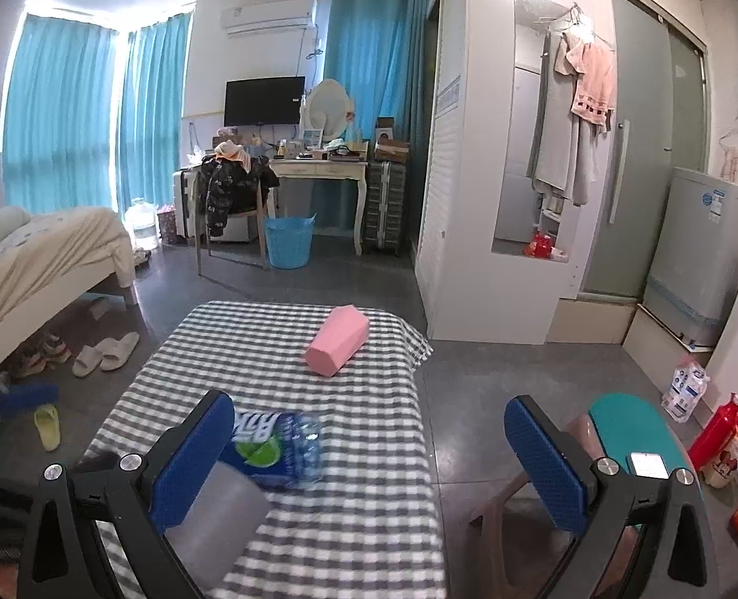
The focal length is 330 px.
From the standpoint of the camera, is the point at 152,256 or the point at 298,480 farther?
the point at 152,256

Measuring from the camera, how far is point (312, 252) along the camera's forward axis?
240.9 cm

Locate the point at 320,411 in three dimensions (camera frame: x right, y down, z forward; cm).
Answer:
(-5.7, 13.3, 37.2)

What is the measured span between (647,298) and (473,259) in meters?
1.07

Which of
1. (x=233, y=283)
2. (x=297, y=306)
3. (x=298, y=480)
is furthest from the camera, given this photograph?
(x=233, y=283)

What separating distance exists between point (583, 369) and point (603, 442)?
1.13 metres

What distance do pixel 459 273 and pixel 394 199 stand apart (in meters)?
1.15

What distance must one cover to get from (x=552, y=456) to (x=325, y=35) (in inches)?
120.24

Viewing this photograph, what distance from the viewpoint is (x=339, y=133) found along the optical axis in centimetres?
236.1

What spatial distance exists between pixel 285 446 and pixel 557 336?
1594 millimetres

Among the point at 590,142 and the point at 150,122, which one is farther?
the point at 150,122

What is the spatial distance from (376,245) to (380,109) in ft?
3.76

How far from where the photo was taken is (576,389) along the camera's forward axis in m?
1.15

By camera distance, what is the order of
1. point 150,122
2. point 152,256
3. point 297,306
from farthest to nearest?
point 150,122 → point 152,256 → point 297,306

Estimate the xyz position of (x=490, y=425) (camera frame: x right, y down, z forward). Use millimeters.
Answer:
(413, 428, 993)

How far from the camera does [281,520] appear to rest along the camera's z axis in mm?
239

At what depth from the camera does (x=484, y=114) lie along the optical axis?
101.8cm

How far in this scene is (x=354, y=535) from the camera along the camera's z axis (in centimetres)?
23.1

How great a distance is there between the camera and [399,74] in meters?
2.18

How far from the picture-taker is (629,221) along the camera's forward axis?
1184 millimetres

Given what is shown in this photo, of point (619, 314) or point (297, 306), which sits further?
point (619, 314)

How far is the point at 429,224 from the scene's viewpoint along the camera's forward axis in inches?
67.83

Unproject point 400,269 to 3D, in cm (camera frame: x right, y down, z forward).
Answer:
(21.7, -20.5, 223.0)
